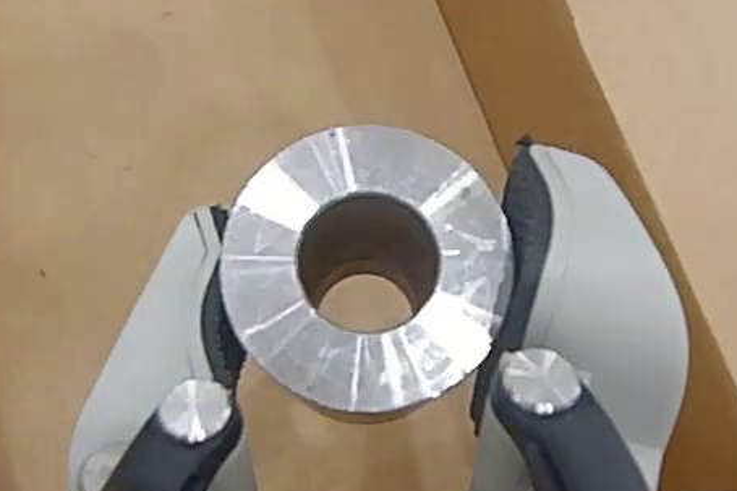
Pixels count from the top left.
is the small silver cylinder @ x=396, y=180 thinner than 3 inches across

yes

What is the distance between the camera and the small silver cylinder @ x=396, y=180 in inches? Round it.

4 inches

